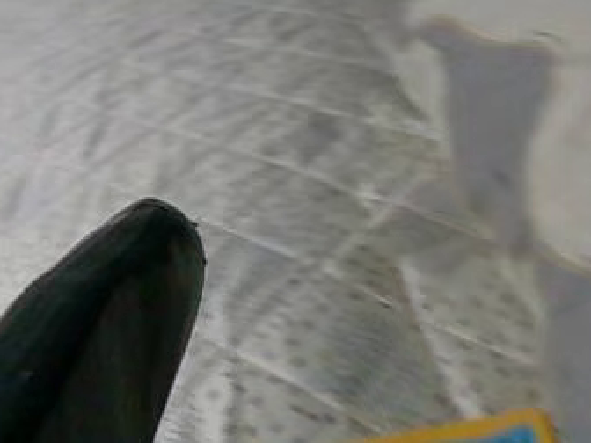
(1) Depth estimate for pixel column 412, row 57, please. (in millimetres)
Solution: 638
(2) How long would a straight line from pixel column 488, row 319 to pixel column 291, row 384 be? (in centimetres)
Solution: 14.6
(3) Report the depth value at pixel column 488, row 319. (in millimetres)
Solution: 501
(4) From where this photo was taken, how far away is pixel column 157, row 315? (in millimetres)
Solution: 88
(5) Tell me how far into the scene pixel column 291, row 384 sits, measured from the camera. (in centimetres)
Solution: 49.0
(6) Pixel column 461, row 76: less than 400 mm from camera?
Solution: no
